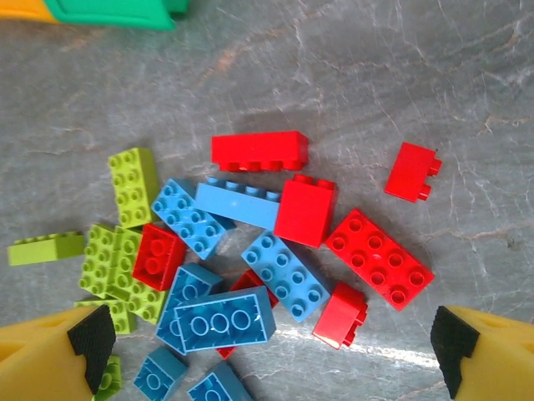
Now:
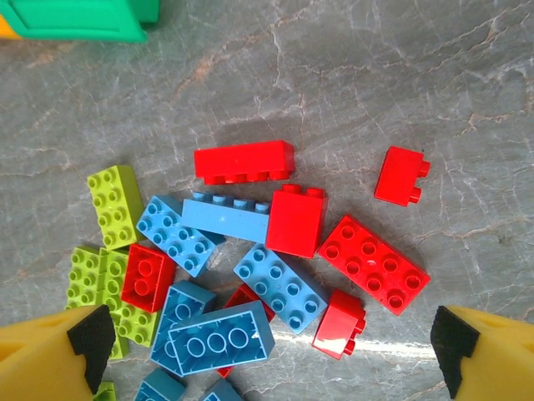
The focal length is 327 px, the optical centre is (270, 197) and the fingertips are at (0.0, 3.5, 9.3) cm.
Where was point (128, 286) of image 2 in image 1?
[139, 264]
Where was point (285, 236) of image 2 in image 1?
[293, 225]
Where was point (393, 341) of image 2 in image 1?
[393, 337]
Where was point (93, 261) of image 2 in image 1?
[108, 238]
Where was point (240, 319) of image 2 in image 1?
[244, 302]
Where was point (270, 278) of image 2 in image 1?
[276, 265]
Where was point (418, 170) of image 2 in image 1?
[429, 168]
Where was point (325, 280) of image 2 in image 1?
[330, 272]
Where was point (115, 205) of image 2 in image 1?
[133, 185]
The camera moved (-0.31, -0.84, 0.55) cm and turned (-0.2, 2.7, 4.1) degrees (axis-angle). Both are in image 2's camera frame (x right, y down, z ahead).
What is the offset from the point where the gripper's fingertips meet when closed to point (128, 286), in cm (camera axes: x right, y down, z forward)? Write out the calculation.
In image 1: (139, 264)
Lens distortion: small
With the camera's turn undone = (139, 264) rotated by (0.2, -2.7, -4.1) degrees = (126, 274)
Parallax in y = 274 - 286 = -12 px
Pixels from centre = 274 - 197 = 77 px
Depth = (focal length × move down - pixels from centre × move ahead) / parallax = (327 × (-0.84) - 77 × 0.55) / (-12) = (-274.68 - 42.35) / (-12) = -317.03 / (-12) = 26.4 cm
Right of the camera ≈ -11.6 cm
Down from the camera ≈ 7.3 cm
From the fingertips = (right, down, depth) - fingertips = (-11.6, 7.3, 26.4) - (0.0, 3.5, 9.3) = (-11.6, 3.8, 17.1) cm
Is that point where the fingertips would close? no
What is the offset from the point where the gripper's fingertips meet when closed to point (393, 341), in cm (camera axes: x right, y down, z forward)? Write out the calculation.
In image 1: (393, 337)
Lens distortion: small
With the camera's turn undone = (393, 337) rotated by (0.2, -2.7, -4.1) degrees = (385, 325)
Parallax in y = 325 - 341 = -16 px
Pixels from centre = 325 - 197 = 128 px
Depth = (focal length × move down - pixels from centre × move ahead) / parallax = (327 × (-0.84) - 128 × 0.55) / (-16) = (-274.68 - 70.4) / (-16) = -345.08 / (-16) = 21.6 cm
Right of the camera = (x - centre x) × depth / focal length = (393 - 270) × 21.6 / 327 = 8.1 cm
Down from the camera = (y - centre y) × depth / focal length = (341 - 197) × 21.6 / 327 = 9.5 cm
From the fingertips = (right, down, depth) - fingertips = (8.1, 9.5, 21.6) - (0.0, 3.5, 9.3) = (8.1, 6.0, 12.3) cm
Is that point where the fingertips would close? no
